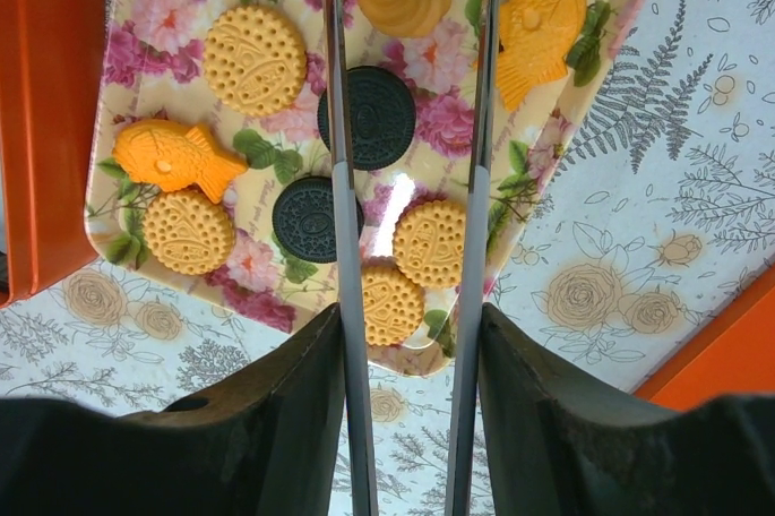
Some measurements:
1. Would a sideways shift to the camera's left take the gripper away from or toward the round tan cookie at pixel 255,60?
toward
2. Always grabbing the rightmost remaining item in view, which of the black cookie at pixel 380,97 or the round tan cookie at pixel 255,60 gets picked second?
the round tan cookie
